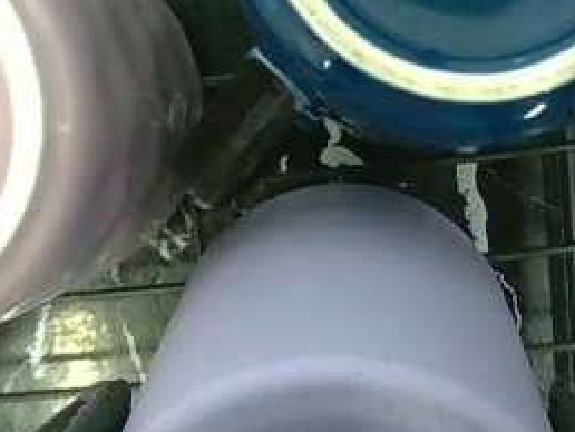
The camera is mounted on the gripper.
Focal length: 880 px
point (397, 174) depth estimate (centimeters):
25
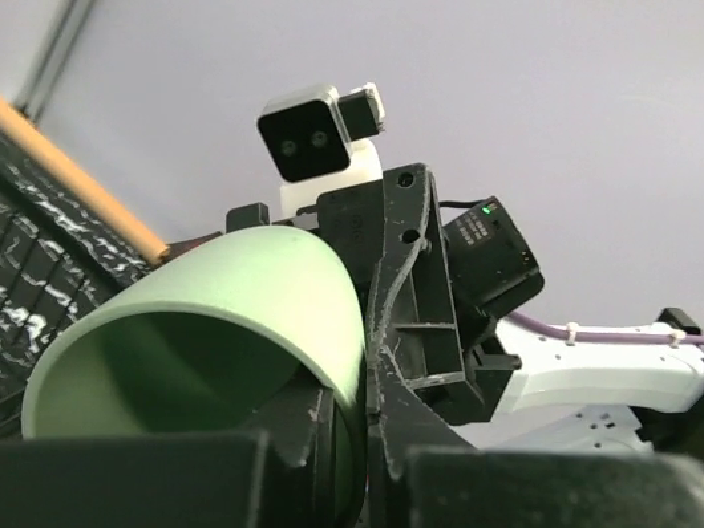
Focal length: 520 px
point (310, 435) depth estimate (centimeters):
8
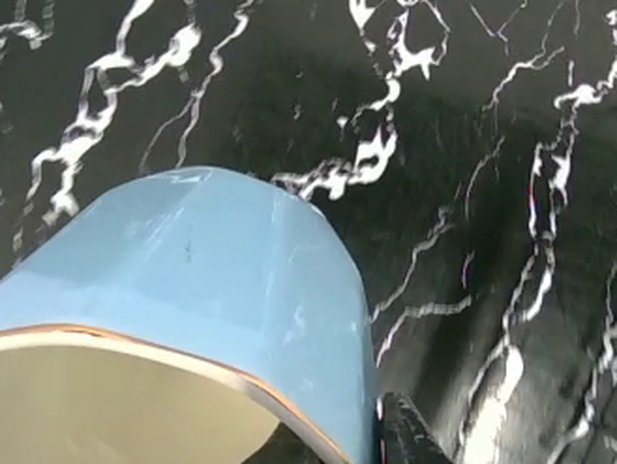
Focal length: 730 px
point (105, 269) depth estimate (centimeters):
11
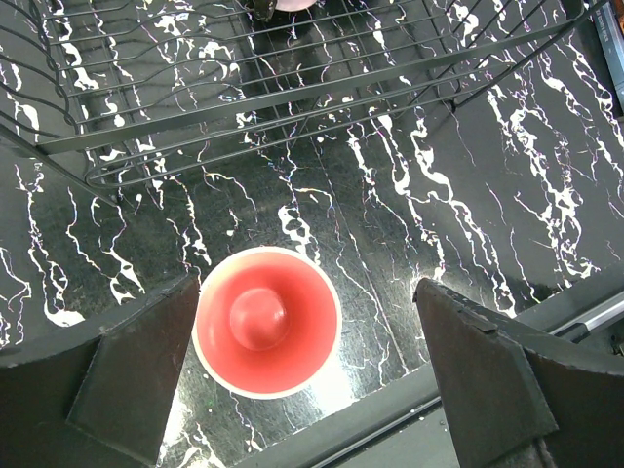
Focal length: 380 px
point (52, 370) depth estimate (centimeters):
7
